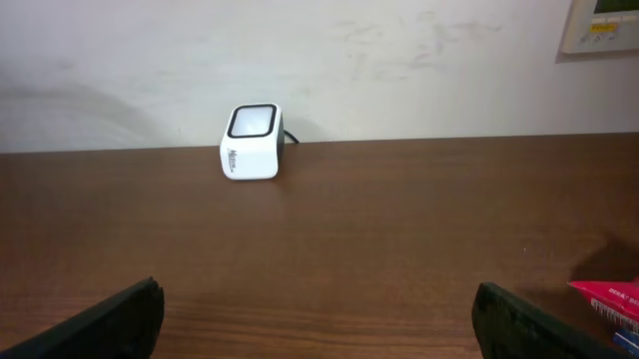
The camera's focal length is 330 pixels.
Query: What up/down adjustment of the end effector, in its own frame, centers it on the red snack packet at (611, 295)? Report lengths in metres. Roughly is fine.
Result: Down by 0.10 metres.
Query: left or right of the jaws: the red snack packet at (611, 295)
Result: Right.
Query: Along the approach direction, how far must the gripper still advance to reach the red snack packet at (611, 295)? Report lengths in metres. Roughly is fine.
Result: 0.10 metres.
